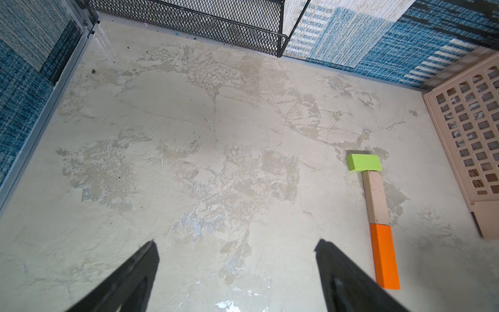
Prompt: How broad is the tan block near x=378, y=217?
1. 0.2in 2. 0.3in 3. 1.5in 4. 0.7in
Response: 3

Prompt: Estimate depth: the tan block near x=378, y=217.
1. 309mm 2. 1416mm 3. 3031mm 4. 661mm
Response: 1

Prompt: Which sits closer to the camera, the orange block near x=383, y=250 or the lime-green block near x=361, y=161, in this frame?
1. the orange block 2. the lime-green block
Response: 1

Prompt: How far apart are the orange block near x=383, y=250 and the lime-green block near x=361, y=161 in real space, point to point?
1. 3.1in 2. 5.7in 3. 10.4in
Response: 2

